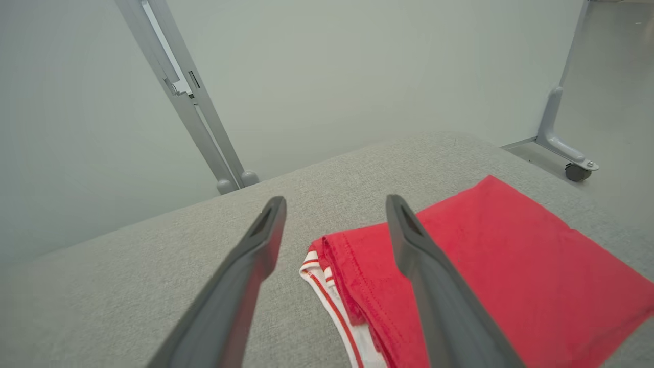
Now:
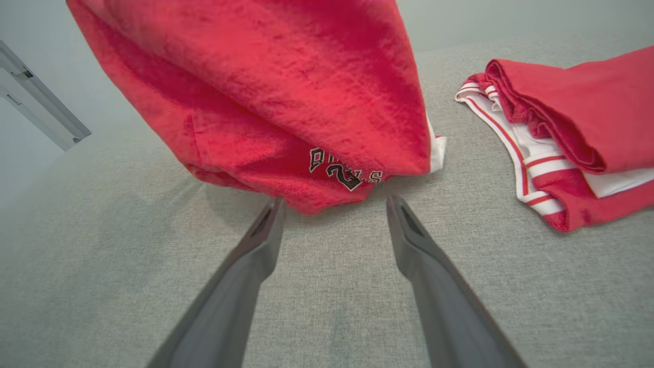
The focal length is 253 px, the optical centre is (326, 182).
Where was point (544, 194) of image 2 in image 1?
out of view
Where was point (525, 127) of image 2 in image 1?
[365, 327]
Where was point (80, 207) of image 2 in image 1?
out of view
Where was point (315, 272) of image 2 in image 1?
out of view
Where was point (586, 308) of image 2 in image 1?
out of view
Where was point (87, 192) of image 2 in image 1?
out of view
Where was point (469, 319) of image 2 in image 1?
on the gripper
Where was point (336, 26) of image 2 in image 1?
out of view
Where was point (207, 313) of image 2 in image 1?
on the gripper
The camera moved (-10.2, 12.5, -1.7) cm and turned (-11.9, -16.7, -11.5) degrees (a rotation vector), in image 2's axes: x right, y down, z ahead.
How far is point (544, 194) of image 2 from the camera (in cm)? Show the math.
Match in image 1: out of view, so can't triangulate
Depth ≈ 16.5 cm
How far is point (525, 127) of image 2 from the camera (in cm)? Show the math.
Match in image 1: (365, 327)
Lens distortion: small
Corrected for the turn = (365, 327) rotated by (11.9, 16.7, 11.5) degrees = (413, 283)
Disparity in y = 283 − 127 = 156 px
Pixels from centre = 283 − 182 = 101 px
Depth = (focal length × move down − pixels from centre × move ahead) ÷ disparity = (253 × 12.5 − 101 × (-1.7)) ÷ 156 = (3162.5 − (-171.7)) ÷ 156 = 3334.2 ÷ 156 = 21.4 cm
